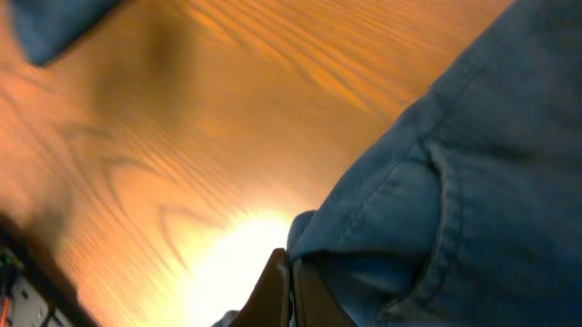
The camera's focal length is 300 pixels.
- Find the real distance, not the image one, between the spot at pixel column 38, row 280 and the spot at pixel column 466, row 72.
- 22.3 in.
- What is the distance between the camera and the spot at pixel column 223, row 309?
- 12.4 in.
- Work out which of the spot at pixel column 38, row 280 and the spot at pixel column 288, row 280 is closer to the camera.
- The spot at pixel column 288, row 280.
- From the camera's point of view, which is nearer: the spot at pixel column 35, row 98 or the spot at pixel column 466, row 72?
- The spot at pixel column 466, row 72.
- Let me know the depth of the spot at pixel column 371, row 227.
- 11.2 in.
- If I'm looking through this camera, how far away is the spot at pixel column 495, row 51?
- 10.7 in.
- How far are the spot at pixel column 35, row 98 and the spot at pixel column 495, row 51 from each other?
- 24.0 in.
